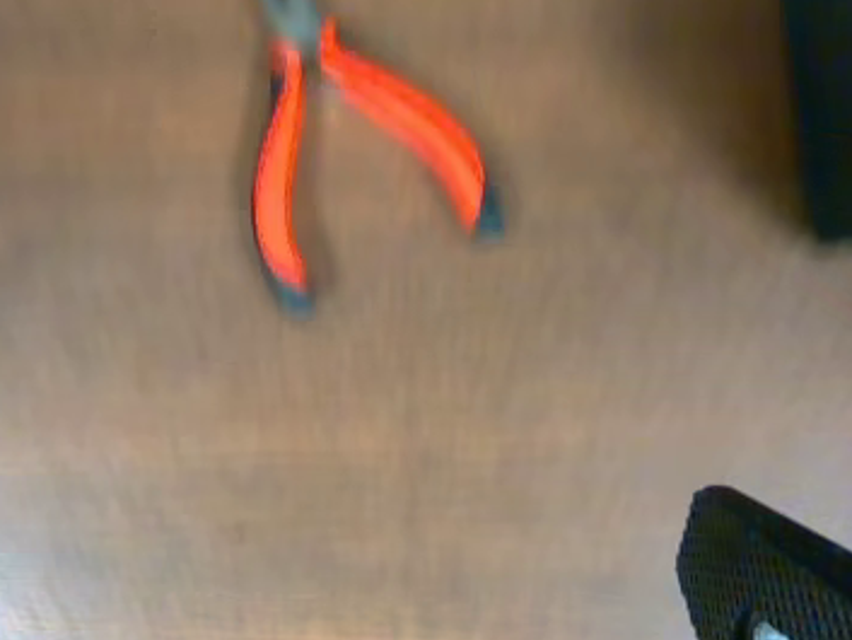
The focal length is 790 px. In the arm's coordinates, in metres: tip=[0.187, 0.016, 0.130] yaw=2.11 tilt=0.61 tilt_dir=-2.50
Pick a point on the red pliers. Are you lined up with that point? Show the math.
Red pliers: at (394, 105)
Spot straight below the gripper: (346, 441)
Error right in the image ≈ 0.015 m
Error up in the image ≈ 0.101 m
Image right, in the arm's axes = (cos(yaw), sin(yaw)) = (cos(2.11), sin(2.11)) = (-0.513, 0.858)
Image up, in the arm's axes = (-sin(yaw), cos(yaw)) = (-0.858, -0.513)
Move = error right · image right + error up · image up = 0.015 · (-0.513, 0.858) + 0.101 · (-0.858, -0.513) = (-0.094, -0.039) m
Goal = tip + move = (0.187, 0.016) + (-0.094, -0.039) = (0.093, -0.023) m
Distance to move = √((-0.094)² + (-0.039)²) = 0.102 m
Lined up (within 0.02 m)? 0.102 ≥ 0.02, so no
